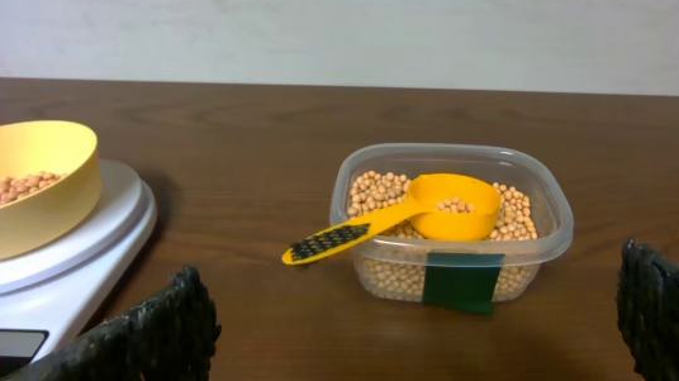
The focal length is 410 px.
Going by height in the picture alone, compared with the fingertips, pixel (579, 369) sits lower.
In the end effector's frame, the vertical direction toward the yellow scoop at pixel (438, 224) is down.
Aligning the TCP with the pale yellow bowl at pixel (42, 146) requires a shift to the left.
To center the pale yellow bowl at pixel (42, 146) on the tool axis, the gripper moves 28 cm to the left and 6 cm down.
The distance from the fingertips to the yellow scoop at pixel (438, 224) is 17 cm.
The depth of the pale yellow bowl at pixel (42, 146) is 32 cm.
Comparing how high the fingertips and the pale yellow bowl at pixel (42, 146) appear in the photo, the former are lower.
